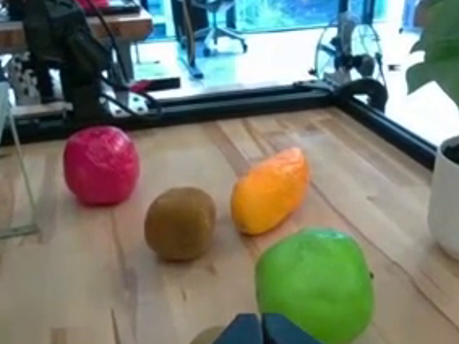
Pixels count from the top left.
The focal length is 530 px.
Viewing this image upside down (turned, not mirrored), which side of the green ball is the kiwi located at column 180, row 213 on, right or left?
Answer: Right.
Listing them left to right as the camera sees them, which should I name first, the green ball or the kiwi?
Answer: The kiwi.
